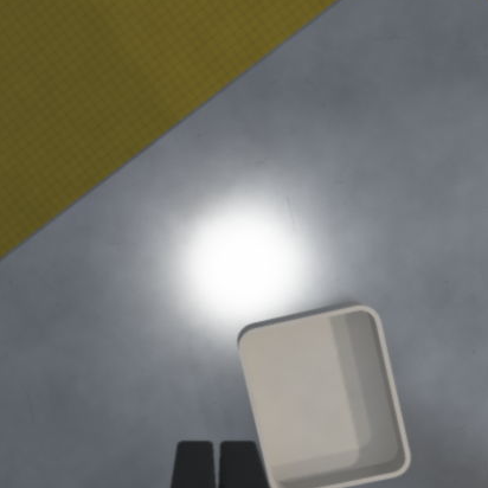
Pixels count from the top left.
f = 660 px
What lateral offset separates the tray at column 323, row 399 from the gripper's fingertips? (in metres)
0.088 m to the right
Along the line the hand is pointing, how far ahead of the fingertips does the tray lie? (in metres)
0.234 m
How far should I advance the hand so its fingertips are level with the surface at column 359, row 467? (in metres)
0.214 m
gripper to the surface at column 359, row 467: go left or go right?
right
